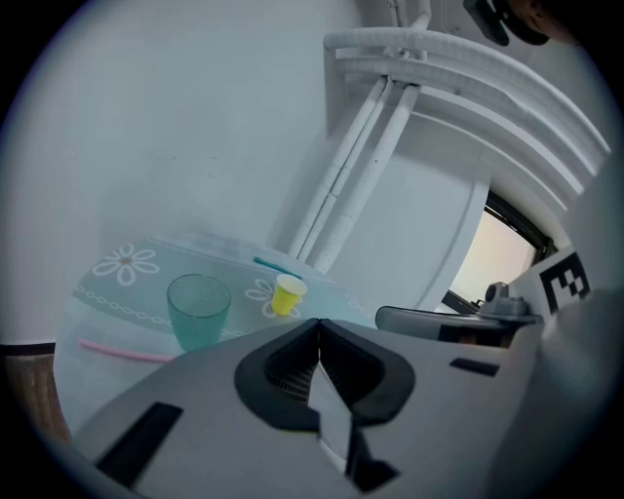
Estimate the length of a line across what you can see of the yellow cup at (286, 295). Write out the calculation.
Actual size: about 5.8 cm
Opposite edges: (276, 286), (296, 303)
Size in pixels = sqrt((296 - 276)^2 + (303 - 286)^2) = 26 px
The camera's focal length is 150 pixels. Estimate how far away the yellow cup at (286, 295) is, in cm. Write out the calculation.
Depth = focal length * actual size / size in pixels = 150 * 5.8 / 26 = 33.5 cm
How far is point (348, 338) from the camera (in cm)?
7.5
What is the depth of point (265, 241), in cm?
97.1
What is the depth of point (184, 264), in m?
0.293
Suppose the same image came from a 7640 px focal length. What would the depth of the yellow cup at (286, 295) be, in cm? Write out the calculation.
Depth = focal length * actual size / size in pixels = 7640 * 5.8 / 26 = 1704.3 cm
